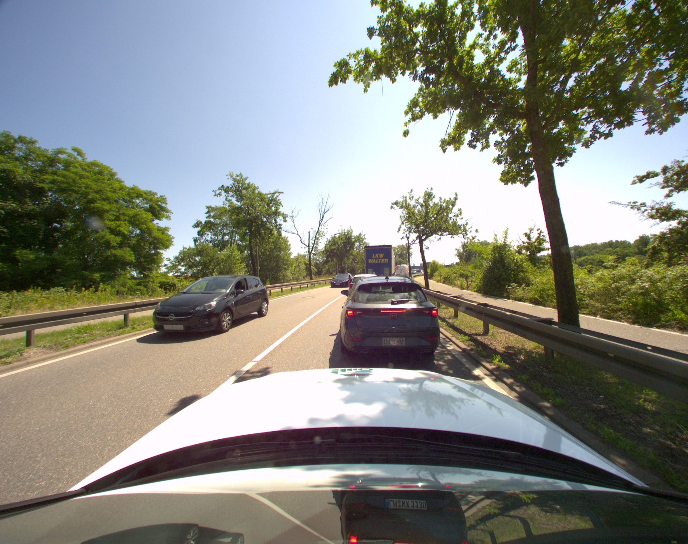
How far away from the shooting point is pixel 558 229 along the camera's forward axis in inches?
169

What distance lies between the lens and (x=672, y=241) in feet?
32.7

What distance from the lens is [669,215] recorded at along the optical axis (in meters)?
10.5

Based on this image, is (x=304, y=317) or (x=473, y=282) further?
(x=473, y=282)

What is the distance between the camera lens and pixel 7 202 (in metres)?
16.2

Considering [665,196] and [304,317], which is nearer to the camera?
[304,317]

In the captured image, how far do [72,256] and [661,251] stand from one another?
32753 mm

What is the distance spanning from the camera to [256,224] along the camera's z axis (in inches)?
671

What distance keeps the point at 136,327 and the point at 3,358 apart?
8.12 feet

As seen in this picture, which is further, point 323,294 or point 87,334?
point 323,294

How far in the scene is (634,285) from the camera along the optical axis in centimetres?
616

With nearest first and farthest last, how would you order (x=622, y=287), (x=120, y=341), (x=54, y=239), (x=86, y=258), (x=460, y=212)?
1. (x=120, y=341)
2. (x=622, y=287)
3. (x=460, y=212)
4. (x=54, y=239)
5. (x=86, y=258)

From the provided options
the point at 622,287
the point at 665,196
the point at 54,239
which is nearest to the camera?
the point at 622,287

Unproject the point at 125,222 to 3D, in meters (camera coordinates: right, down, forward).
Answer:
(-17.66, -3.75, 20.37)

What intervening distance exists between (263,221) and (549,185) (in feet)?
49.4

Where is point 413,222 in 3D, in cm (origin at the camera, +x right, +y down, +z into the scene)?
(387, -282, 1550)

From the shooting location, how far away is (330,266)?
5339 centimetres

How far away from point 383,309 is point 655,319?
21.7 feet

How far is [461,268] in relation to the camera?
74.1ft

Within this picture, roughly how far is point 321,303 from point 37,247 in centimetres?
2142

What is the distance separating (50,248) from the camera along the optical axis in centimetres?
1947

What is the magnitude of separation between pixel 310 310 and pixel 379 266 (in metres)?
14.6

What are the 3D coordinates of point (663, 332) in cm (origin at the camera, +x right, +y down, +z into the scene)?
(628, 122, 514)
